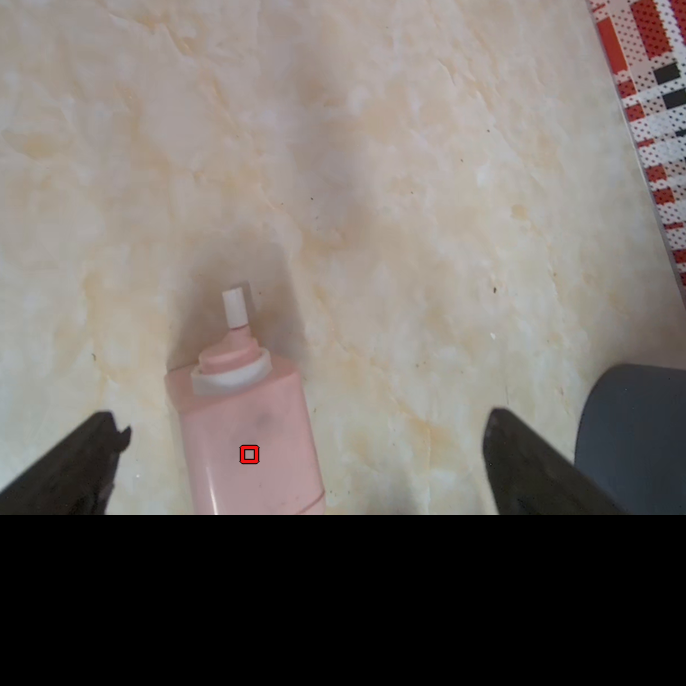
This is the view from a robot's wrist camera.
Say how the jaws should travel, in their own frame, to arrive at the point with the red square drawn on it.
19 mm left, 57 mm down, 31 mm forward.
